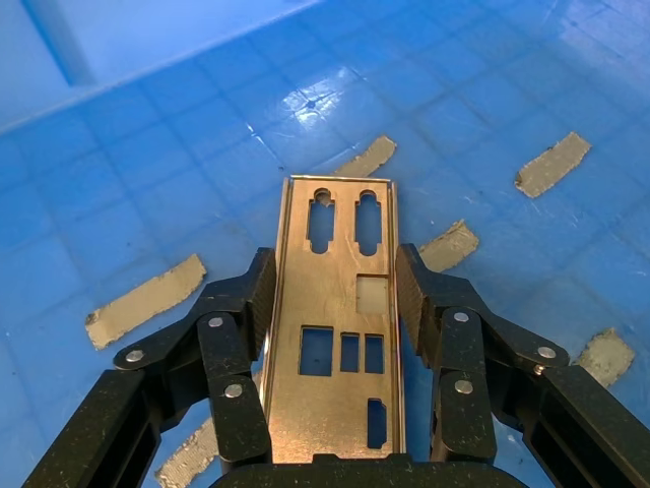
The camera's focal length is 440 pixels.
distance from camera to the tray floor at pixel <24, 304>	18.7cm
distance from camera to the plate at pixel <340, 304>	18.8cm
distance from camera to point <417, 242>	20.9cm
